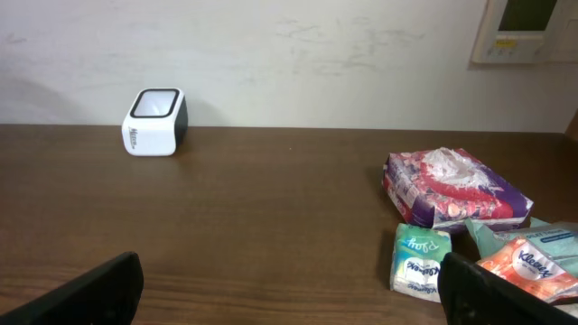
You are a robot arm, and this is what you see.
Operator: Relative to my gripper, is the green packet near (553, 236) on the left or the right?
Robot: Right for the green packet near (553, 236).
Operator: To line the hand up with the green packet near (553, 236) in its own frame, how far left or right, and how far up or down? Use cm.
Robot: The sideways and vertical offset from the gripper's axis to the green packet near (553, 236) is 25.4 centimeters to the right and 10.9 centimeters down.
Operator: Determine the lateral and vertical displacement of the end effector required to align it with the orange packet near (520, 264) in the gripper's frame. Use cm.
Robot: It's 19.8 centimeters to the right and 11.1 centimeters down.
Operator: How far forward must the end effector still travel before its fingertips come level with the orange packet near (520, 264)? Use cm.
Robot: 11.8 centimeters ahead.
